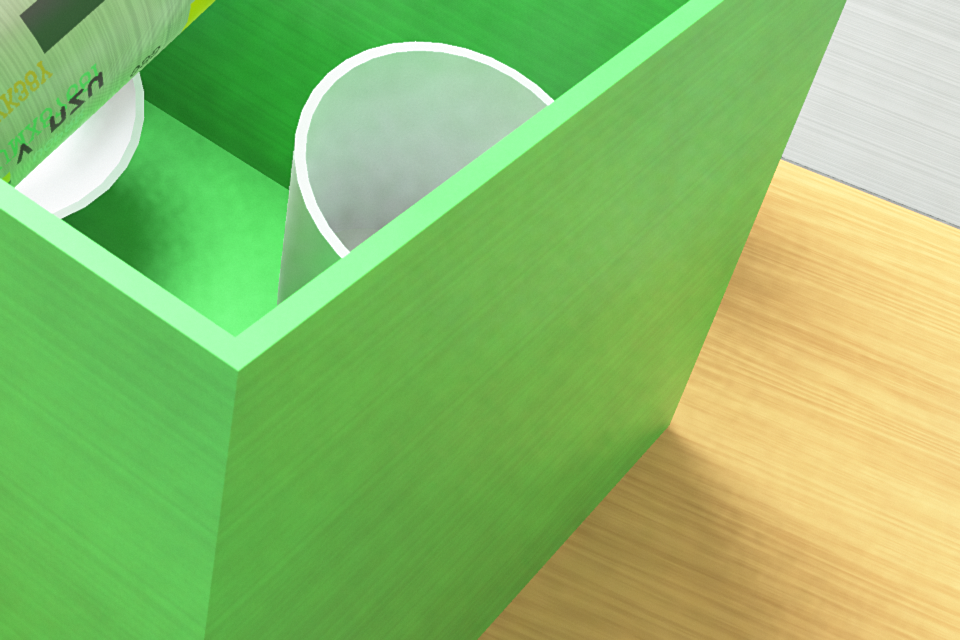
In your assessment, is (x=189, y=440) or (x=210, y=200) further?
(x=210, y=200)

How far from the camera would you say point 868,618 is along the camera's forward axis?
50.2cm

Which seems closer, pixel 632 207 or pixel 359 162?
pixel 632 207

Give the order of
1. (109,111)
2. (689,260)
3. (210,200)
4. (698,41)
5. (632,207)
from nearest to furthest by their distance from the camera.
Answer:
1. (698,41)
2. (632,207)
3. (689,260)
4. (109,111)
5. (210,200)

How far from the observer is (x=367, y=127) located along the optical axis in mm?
460

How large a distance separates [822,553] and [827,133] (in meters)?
1.749

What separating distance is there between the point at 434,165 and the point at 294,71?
105 millimetres

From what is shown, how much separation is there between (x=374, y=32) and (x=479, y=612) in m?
0.204

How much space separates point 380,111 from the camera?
457 millimetres

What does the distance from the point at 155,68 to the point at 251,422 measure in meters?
0.395

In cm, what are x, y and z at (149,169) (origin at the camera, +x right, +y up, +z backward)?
(-12.6, 5.8, -58.8)

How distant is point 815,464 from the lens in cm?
54.8

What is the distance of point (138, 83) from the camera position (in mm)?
537

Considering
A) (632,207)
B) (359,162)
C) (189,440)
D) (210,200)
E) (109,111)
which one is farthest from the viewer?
(210,200)

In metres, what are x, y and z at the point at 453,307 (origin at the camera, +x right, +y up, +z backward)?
(-0.005, 0.002, -0.289)

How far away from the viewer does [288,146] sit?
0.583 m

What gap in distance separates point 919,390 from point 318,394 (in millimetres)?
386

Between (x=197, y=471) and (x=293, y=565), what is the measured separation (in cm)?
5.1

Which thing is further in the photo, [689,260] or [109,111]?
[109,111]

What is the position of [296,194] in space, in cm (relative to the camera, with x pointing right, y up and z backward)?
(-4.9, 3.4, -41.3)

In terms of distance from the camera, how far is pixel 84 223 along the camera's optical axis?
0.559m

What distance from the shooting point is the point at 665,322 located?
0.452m

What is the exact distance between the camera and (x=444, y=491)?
0.350 meters
